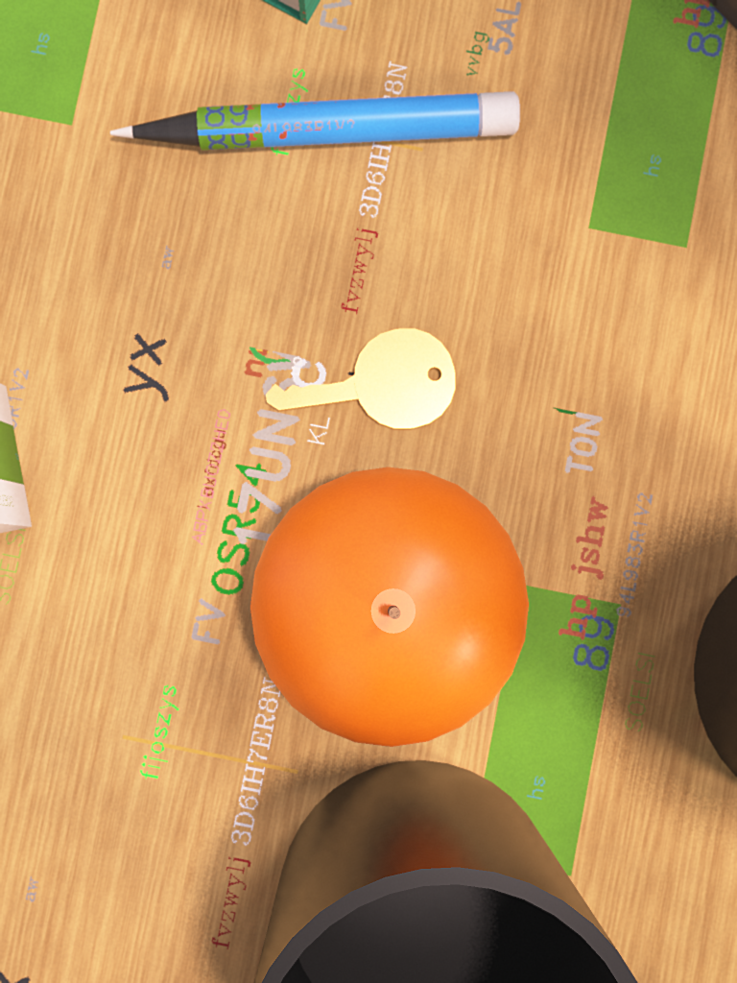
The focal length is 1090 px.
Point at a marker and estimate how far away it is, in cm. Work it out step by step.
Pixel: (336, 121)
Edge pixels: (110, 133), (520, 112)
Size in the image = √((520 − 110)² + (133 − 112)²) = 411 px
Real size ≈ 11.2 cm
Depth = focal length × real size / size in the image = 1090 × 11.2 / 411 = 29.7 cm
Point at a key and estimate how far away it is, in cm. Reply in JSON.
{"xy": [386, 382], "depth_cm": 30.0}
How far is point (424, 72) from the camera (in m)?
0.309
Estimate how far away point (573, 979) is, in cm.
25.5
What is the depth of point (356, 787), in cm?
28.0
